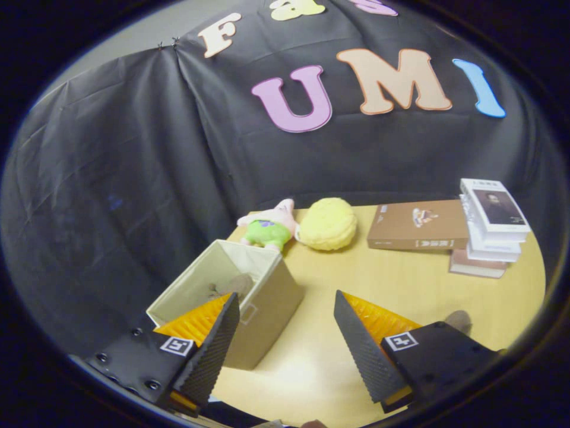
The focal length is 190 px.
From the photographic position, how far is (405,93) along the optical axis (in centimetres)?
42.3

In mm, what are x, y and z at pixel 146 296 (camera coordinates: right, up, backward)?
(-615, -408, -621)

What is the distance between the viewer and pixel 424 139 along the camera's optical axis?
1.641 ft

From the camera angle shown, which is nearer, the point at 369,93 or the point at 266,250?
the point at 266,250

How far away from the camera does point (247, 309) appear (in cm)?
26.0

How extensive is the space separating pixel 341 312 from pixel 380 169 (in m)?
0.68

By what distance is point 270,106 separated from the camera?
682mm

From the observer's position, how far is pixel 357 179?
0.72m

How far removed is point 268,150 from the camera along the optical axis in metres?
0.81

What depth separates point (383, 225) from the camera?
0.47 meters

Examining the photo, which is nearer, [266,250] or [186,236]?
[266,250]

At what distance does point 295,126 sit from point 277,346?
812mm

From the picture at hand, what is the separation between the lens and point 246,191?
0.95 metres

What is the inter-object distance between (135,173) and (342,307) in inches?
34.72

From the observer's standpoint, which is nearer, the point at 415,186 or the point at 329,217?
the point at 329,217

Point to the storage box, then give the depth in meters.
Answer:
(269, 309), 0.306 meters

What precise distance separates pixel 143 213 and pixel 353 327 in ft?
2.82

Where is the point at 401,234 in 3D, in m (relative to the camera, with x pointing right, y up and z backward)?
(0.280, -0.054, -0.409)
